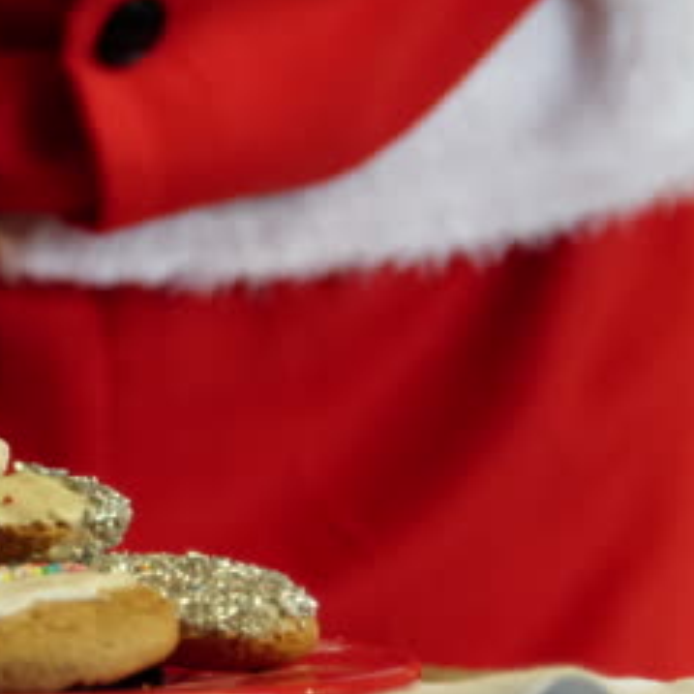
Question: Tell me the distance from the viewpoint to the cookie at [227, 608]. Reply in plain English.
Answer: The cookie at [227, 608] sits about 69.2 centimetres away.

